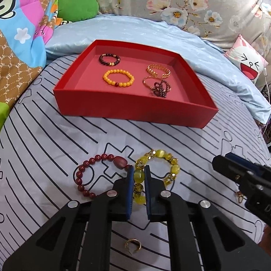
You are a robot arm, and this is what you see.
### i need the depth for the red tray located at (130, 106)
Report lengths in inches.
The red tray located at (130, 106) sits about 6.4 inches away.

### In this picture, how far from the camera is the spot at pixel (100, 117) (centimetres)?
I'd say 17.9 centimetres.

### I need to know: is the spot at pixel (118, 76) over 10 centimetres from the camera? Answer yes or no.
yes

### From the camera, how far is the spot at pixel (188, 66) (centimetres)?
The camera is 25.1 centimetres from the spot at pixel (188, 66).

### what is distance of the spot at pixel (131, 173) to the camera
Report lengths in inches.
About 4.1 inches from the camera.

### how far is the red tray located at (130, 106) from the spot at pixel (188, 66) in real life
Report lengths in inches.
About 8.0 inches, straight-line.

